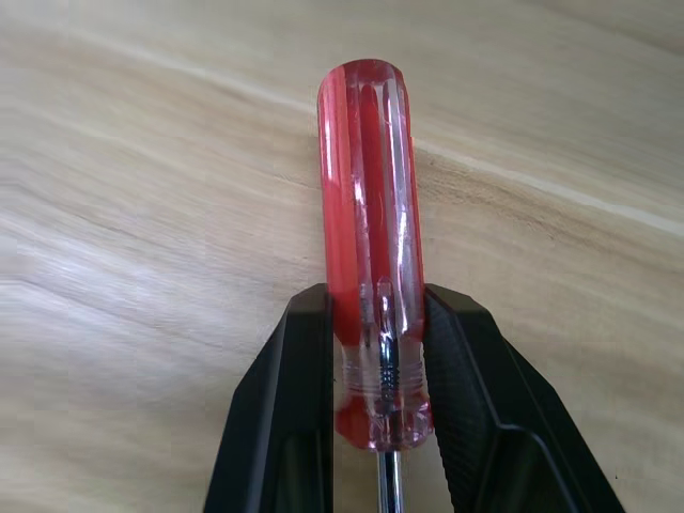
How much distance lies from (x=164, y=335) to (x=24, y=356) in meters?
0.035

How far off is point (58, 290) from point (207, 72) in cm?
7.6

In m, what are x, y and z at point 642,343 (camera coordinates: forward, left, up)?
(0.121, -0.087, -0.025)

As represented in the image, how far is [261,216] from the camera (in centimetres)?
12.0

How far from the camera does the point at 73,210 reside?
0.114 m

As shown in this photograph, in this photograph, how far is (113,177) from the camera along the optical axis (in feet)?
0.385

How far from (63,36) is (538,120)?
0.490 feet

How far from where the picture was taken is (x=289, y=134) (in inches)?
4.98

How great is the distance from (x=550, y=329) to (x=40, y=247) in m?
0.142

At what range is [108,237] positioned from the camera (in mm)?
114

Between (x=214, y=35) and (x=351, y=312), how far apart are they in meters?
0.100

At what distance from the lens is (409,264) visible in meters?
0.091

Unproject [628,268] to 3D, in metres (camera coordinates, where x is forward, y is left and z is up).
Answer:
(0.127, -0.087, -0.003)

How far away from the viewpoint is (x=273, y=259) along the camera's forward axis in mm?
118

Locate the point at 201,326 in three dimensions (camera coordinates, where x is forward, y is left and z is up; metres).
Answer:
(0.112, 0.037, -0.018)

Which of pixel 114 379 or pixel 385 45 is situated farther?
pixel 385 45

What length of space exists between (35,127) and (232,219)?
62 millimetres

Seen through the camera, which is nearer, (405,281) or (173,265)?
(405,281)

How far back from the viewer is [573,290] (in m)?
0.123

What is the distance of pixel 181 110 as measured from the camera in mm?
126

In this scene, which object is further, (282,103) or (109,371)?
(282,103)
